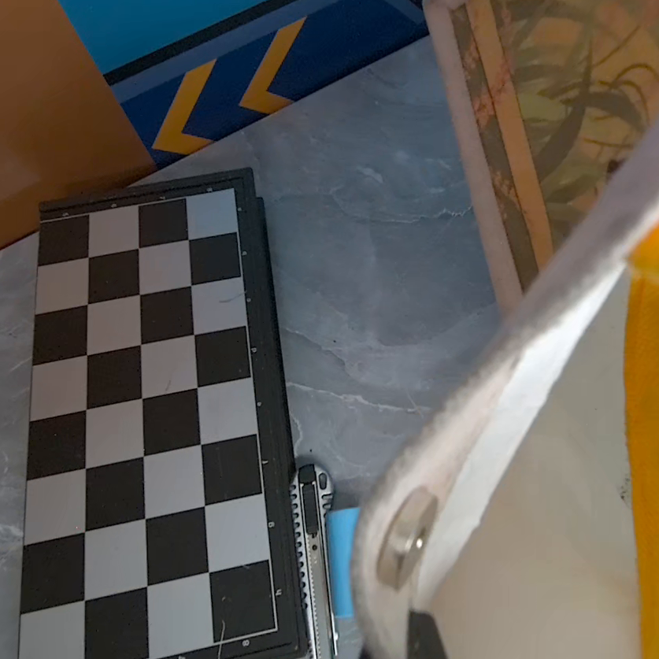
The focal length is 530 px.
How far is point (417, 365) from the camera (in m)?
0.394
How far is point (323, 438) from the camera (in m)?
0.374
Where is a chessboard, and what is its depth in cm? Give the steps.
Pixel: (161, 579)
Edges: (27, 452), (289, 438)
Size in pixels = sqrt((289 - 27)^2 + (452 - 438)^2) = 262 px
Real size: about 16.1 cm
Depth = focal length * real size / size in pixels = 530 * 16.1 / 262 = 32.6 cm
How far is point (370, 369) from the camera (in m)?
0.392
